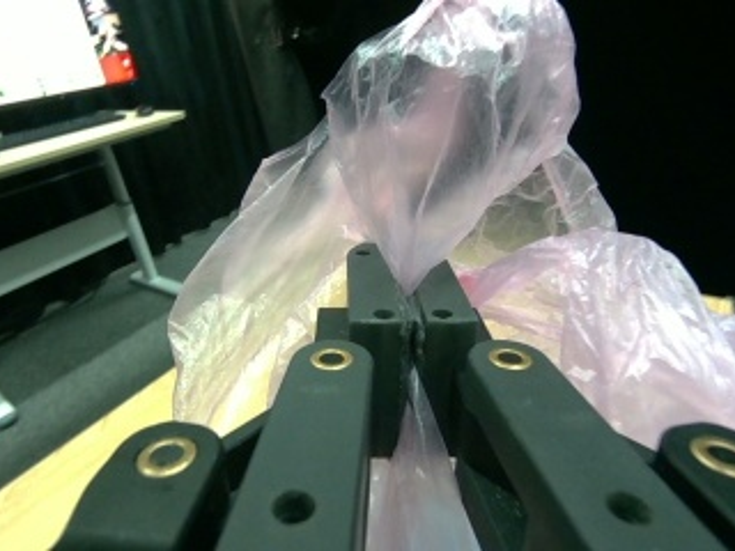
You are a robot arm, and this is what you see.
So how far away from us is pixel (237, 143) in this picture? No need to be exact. around 2.75 metres
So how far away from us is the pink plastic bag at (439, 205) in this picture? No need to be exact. around 0.10 metres
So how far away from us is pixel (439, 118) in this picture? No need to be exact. around 0.09 metres
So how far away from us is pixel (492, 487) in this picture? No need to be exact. around 0.08 metres
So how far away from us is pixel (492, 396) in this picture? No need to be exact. around 0.07 metres
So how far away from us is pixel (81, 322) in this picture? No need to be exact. around 2.01 metres
